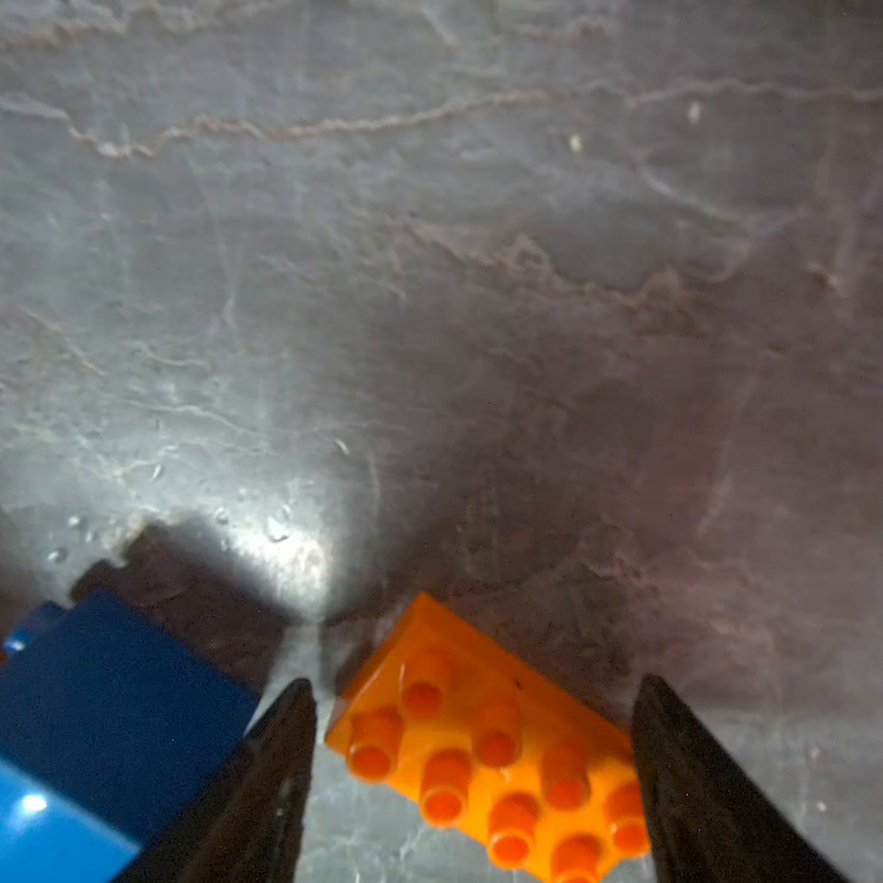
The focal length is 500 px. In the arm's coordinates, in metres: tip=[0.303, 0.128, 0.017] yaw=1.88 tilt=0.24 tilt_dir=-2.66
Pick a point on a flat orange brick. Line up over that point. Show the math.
Flat orange brick: pixel (488, 749)
Going straight down, the gripper lands at: (462, 711)
Offset right in the image ≈ 0.004 m
Offset up in the image ≈ -0.003 m
Image right, in the arm's axes = (cos(yaw), sin(yaw)) = (cos(1.88), sin(1.88)) = (-0.304, 0.953)
Image up, in the arm's axes = (-sin(yaw), cos(yaw)) = (-0.953, -0.304)
Move = offset right * image right + offset up * image up = 0.004 * (-0.304, 0.953) + (-0.003) * (-0.953, -0.304) = (0.002, 0.005) m
Target = tip + move = (0.303, 0.128) + (0.002, 0.005) = (0.305, 0.133) m
Length of the move = sqrt(0.002^2 + 0.005^2) = 0.005 m
Lined up before moving (within 0.02 m)? 0.005 < 0.02, so yes
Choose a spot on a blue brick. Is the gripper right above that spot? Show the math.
Blue brick: pixel (62, 727)
Going straight down, the gripper lands at: (462, 711)
Offset right in the image ≈ -0.060 m
Offset up in the image ≈ 0.012 m (measured parallel to the ground, though from here the point appears below the landing spot)
Image right, in the arm's axes = (cos(yaw), sin(yaw)) = (cos(1.88), sin(1.88)) = (-0.304, 0.953)
Image up, in the arm's axes = (-sin(yaw), cos(yaw)) = (-0.953, -0.304)
Move = offset right * image right + offset up * image up = -0.060 * (-0.304, 0.953) + 0.012 * (-0.953, -0.304) = (0.007, -0.061) m
Target = tip + move = (0.303, 0.128) + (0.007, -0.061) = (0.310, 0.067) m
Length of the move = sqrt(0.007^2 + (-0.061)^2) = 0.061 m
Lined up (within 0.02 m)? 0.061 >= 0.02, so no
